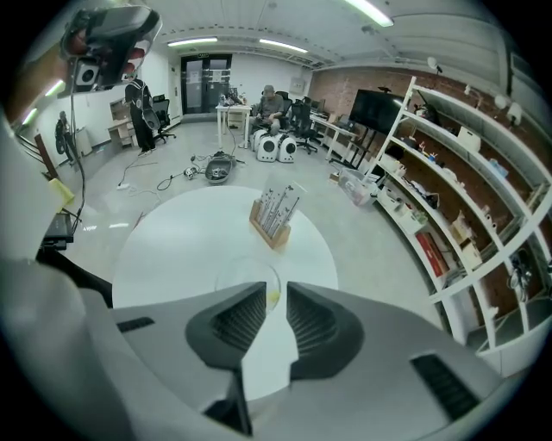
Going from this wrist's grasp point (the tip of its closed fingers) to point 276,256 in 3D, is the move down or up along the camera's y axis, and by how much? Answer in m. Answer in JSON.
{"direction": "down", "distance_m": 0.036}

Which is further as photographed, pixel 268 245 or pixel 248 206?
pixel 248 206

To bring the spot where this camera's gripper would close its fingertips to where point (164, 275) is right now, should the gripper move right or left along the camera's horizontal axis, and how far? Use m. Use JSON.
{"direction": "left", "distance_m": 0.219}

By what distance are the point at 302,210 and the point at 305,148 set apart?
2248mm

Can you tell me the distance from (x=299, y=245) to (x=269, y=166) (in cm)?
181.2

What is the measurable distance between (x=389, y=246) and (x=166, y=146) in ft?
13.38

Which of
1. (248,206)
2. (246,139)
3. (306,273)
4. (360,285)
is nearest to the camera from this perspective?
(306,273)

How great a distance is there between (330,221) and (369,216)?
721 millimetres

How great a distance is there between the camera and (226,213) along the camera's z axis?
0.33 m

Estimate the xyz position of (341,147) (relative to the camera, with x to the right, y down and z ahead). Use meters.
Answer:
(1.676, -1.798, 2.927)

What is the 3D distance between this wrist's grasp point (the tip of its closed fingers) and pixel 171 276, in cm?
23.4

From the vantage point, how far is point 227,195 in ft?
1.20

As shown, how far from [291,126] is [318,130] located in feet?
2.84

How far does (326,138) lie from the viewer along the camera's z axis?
3393 mm

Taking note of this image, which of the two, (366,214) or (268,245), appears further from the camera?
(366,214)

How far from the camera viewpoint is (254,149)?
2.10 m

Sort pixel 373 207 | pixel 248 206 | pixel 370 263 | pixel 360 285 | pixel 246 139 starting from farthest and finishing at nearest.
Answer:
pixel 246 139 > pixel 373 207 > pixel 370 263 > pixel 360 285 > pixel 248 206

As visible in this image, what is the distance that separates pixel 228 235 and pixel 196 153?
228.8 centimetres

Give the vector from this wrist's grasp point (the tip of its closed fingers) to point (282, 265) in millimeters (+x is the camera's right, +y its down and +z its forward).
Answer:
(18, 54, 164)

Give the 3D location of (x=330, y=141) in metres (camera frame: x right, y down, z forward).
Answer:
(1.541, -2.174, 3.281)

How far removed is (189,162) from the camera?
1642 millimetres

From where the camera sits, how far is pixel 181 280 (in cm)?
20.3

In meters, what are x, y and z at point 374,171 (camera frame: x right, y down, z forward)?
(1.750, -0.810, 1.940)

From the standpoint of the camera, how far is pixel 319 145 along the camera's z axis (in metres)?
3.39

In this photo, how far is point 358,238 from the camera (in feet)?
4.16

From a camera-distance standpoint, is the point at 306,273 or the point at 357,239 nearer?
the point at 306,273

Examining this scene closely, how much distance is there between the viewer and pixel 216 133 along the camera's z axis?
104.55 inches
